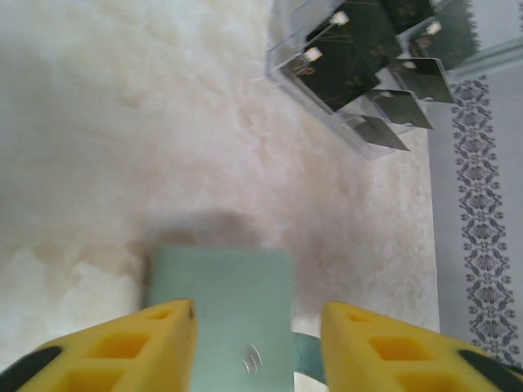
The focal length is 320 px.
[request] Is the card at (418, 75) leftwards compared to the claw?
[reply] No
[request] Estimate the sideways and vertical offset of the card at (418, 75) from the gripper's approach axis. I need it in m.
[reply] Move 0.153 meters to the right and 0.044 meters up.
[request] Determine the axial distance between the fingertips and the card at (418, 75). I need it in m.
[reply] 0.258 meters from the fingertips.
